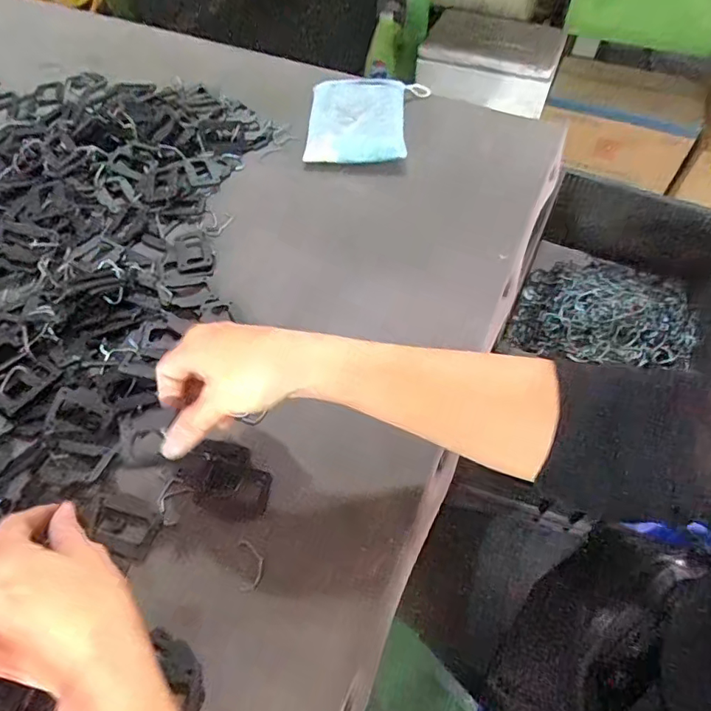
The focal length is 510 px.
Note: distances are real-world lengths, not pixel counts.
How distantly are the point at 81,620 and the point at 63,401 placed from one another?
189 millimetres

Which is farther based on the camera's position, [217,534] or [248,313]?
[248,313]

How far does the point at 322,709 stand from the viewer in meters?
0.303

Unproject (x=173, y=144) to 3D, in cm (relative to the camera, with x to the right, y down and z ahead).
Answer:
(-21.5, -25.0, 59.9)

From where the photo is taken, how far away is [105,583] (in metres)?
0.282

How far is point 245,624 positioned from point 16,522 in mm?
150

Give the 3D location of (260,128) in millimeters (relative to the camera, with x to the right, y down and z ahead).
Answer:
(-118, -283, 631)

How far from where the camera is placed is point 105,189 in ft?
1.816

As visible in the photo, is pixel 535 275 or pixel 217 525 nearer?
pixel 217 525

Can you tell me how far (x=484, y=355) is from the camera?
1.029 feet

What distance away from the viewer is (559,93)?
63.25 inches

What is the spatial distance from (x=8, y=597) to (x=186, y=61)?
0.851 metres

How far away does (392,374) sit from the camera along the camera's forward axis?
0.989 feet

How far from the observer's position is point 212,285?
487 millimetres

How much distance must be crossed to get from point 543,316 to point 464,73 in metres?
1.188

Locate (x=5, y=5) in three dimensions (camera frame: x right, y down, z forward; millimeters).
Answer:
(-608, -608, 881)

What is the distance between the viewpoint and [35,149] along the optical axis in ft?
1.902

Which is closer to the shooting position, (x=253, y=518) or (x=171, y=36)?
(x=253, y=518)

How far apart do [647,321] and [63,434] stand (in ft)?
2.105

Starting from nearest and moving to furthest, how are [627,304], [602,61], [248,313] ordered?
[248,313] → [627,304] → [602,61]

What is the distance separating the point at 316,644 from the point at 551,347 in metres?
0.463

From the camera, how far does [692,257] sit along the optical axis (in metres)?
0.719

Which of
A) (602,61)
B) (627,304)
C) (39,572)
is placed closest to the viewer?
(39,572)
